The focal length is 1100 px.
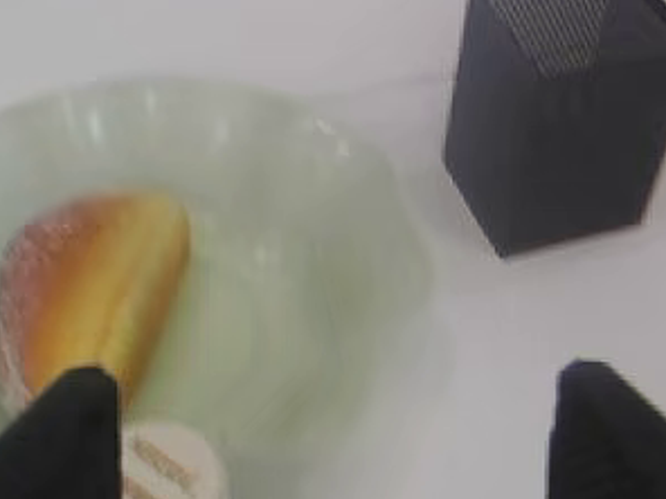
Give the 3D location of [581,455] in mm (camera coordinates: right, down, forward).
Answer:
(24, 19, 108)

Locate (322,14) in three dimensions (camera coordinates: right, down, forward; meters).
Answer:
(-0.006, -0.133, 0.615)

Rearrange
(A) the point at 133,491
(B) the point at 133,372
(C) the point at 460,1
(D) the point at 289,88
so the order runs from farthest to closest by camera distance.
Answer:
(C) the point at 460,1 > (D) the point at 289,88 > (B) the point at 133,372 > (A) the point at 133,491

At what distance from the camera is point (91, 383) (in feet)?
0.370

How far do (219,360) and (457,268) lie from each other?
11.6 cm

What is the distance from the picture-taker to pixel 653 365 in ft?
1.504

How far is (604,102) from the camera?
435 millimetres

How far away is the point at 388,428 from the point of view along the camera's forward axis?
436mm

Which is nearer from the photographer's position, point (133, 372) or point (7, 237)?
point (133, 372)

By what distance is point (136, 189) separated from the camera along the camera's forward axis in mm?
496

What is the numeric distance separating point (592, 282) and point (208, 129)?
18.2 centimetres

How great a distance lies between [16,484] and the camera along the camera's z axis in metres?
0.093

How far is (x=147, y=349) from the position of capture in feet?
1.380

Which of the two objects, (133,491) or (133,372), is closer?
(133,491)

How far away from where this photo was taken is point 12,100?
1.831 ft

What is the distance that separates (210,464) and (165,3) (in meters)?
0.428

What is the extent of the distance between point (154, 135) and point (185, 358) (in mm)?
107

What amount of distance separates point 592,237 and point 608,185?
0.034 m

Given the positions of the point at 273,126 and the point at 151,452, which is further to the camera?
the point at 273,126

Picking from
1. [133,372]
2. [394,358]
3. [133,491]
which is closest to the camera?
[133,491]

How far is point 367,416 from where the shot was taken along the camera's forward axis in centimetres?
43.9

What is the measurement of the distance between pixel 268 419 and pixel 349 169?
11.0cm

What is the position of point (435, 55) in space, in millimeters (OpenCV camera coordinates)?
(56, -106, 594)
